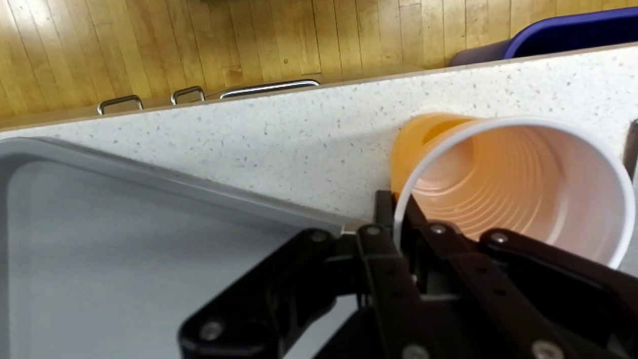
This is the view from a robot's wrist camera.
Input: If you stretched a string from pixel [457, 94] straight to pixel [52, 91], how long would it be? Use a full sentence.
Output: The estimated distance from pixel [52, 91] to pixel [457, 94] is 1330 mm.
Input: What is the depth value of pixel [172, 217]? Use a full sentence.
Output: Seen from the camera, pixel [172, 217] lies at a depth of 281 mm.
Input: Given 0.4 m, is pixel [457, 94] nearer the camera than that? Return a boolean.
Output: true
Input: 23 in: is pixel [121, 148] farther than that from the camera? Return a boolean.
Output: false
